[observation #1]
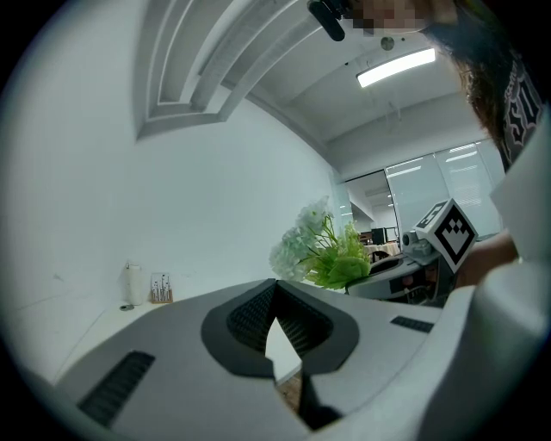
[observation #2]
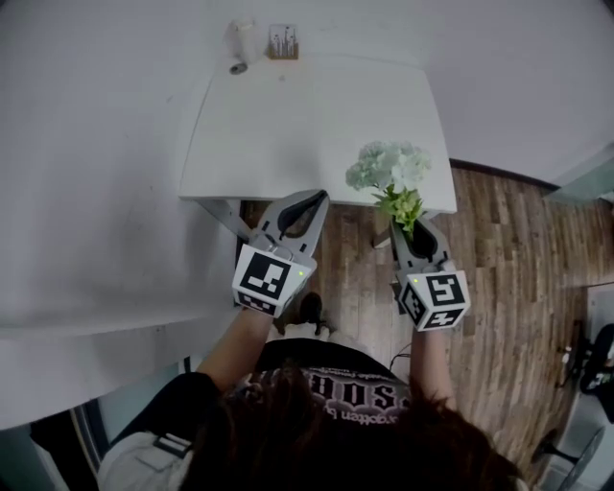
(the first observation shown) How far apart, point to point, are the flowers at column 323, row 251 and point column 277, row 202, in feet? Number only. 3
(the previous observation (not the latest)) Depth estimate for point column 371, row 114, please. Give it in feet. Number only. 7
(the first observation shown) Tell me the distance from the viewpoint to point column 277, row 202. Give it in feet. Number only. 4
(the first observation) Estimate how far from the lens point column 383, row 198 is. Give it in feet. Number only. 13
